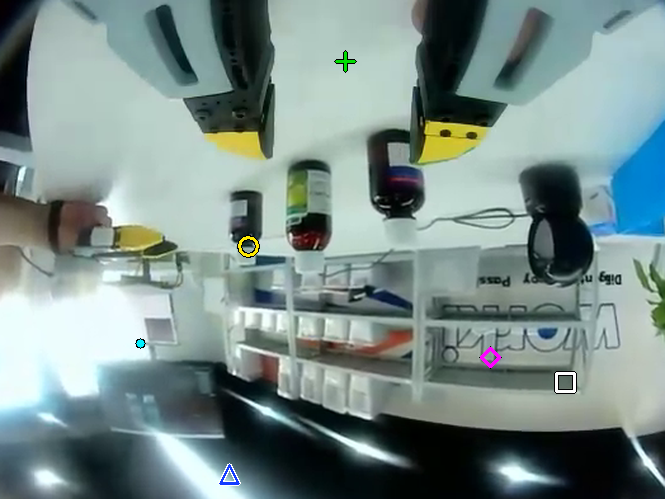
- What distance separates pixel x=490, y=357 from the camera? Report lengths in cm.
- 190.2 centimetres
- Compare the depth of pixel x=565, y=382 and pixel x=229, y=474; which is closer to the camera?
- pixel x=565, y=382
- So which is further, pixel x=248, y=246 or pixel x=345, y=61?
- pixel x=248, y=246
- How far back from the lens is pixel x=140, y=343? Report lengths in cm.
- 92.9 centimetres
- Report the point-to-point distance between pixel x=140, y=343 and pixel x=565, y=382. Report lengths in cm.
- 269.4 centimetres
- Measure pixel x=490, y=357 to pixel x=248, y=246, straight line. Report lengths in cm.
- 233.9 centimetres
